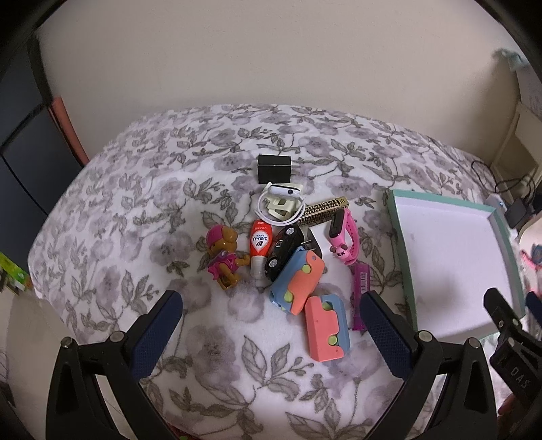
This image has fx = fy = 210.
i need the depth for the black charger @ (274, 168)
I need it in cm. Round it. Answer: About 30 centimeters
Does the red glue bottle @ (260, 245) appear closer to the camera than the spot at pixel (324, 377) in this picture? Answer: No
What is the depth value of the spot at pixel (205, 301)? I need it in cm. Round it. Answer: About 23 centimeters
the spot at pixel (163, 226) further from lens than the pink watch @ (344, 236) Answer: Yes
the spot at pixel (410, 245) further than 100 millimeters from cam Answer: Yes
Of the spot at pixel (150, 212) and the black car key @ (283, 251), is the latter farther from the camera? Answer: No
